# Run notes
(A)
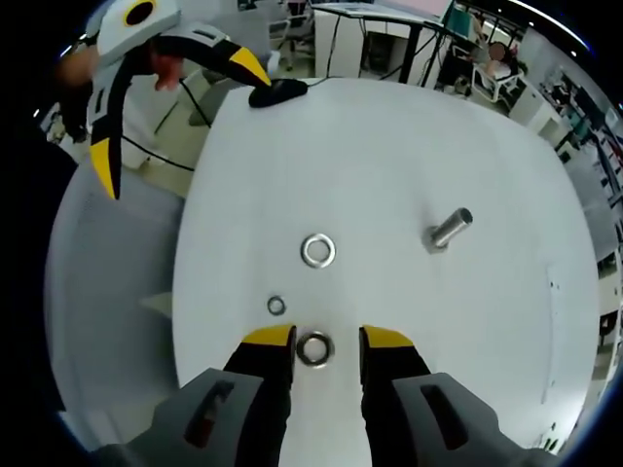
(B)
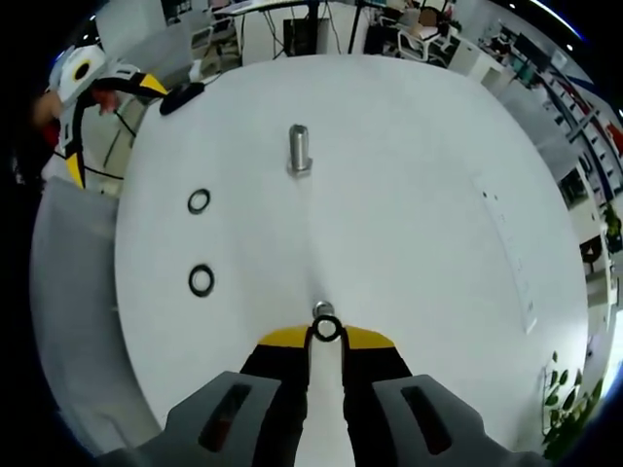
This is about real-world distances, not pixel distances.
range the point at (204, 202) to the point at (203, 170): 5 cm
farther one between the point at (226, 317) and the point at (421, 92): The point at (421, 92)
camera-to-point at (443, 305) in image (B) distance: 20 cm
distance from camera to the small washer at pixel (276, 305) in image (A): 18 cm
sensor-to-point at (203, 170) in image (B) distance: 24 cm
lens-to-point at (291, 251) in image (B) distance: 21 cm
